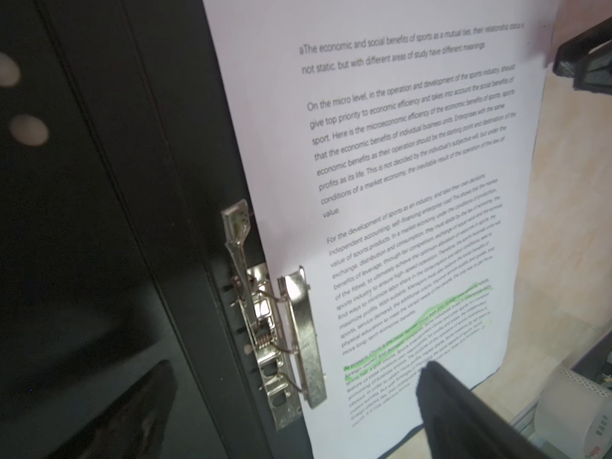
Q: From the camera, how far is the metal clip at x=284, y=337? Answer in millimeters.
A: The picture puts the metal clip at x=284, y=337 at a depth of 122 millimeters.
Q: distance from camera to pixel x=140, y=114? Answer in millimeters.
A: In camera coordinates, pixel x=140, y=114 has a depth of 83 millimeters.
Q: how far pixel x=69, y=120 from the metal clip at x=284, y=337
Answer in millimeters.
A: distance from pixel x=69, y=120 to the metal clip at x=284, y=337 is roughly 110 millimeters
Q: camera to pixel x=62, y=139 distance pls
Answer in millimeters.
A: The picture puts pixel x=62, y=139 at a depth of 75 millimeters.
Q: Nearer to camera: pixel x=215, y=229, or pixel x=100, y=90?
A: For pixel x=215, y=229 versus pixel x=100, y=90, closer to the camera is pixel x=100, y=90.
